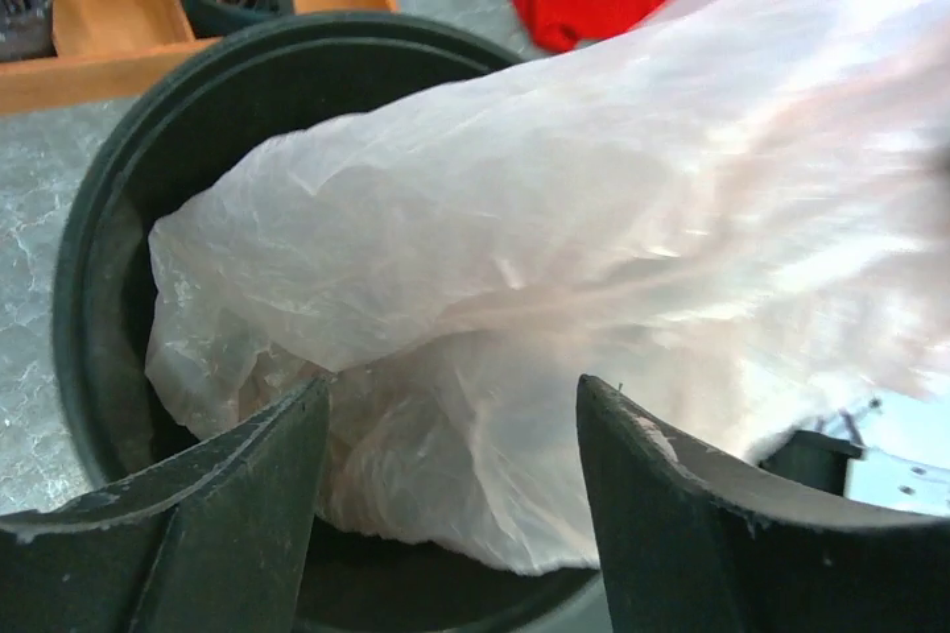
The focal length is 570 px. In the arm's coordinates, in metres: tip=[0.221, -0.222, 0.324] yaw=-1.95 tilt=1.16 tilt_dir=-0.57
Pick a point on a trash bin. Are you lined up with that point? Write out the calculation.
Trash bin: pixel (318, 66)
Going straight down, the gripper lands at: (291, 432)
Gap right in the image ≈ -0.029 m, ignoring height (the point only appears right of the landing spot because of the viewpoint)
Gap up in the image ≈ 0.133 m
Image right, in the arm's axes = (cos(yaw), sin(yaw)) = (cos(-1.95), sin(-1.95)) = (-0.370, -0.929)
Image up, in the arm's axes = (-sin(yaw), cos(yaw)) = (0.929, -0.370)
Move = gap right × image right + gap up × image up = -0.029 × (-0.370, -0.929) + 0.133 × (0.929, -0.370) = (0.134, -0.022) m
Target = tip + move = (0.221, -0.222) + (0.134, -0.022) = (0.355, -0.244) m
Length of the move = √(0.134² + (-0.022)²) = 0.136 m
Lined up (within 0.02 m)? 0.136 ≥ 0.02, so no
